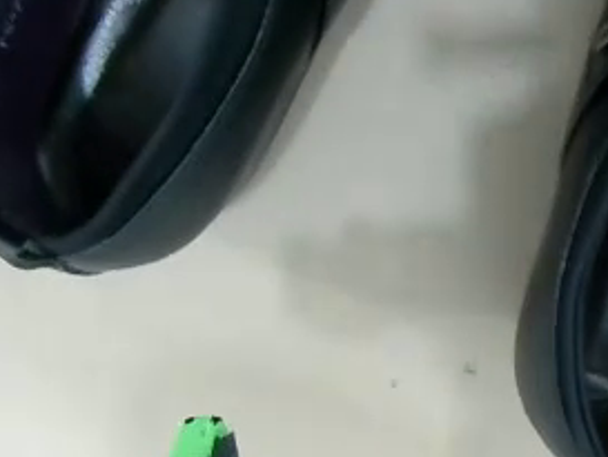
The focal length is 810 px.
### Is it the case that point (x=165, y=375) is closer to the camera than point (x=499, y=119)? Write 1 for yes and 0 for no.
0

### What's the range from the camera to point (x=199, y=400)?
28.0 centimeters.

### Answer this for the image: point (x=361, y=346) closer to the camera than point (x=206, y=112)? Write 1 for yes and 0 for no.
0

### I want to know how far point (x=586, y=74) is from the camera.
18.0 centimeters.

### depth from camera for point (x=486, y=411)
25.7 centimeters.

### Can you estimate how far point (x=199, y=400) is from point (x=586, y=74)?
17.4 centimeters.

